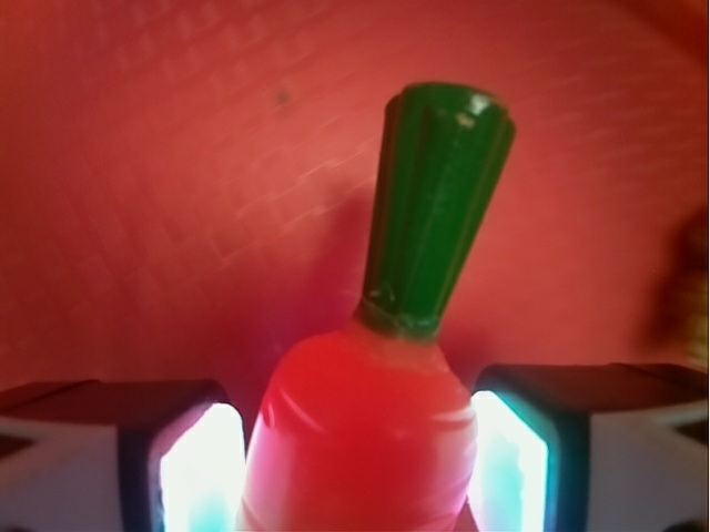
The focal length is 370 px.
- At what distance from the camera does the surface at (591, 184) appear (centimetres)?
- 9.4 cm
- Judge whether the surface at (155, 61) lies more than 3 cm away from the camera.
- Yes
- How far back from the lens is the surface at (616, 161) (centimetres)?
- 9.5 cm
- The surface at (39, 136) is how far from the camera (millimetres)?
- 81 mm
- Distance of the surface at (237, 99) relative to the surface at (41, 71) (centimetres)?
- 4.9 cm
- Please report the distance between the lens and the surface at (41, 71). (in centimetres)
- 7.9 cm
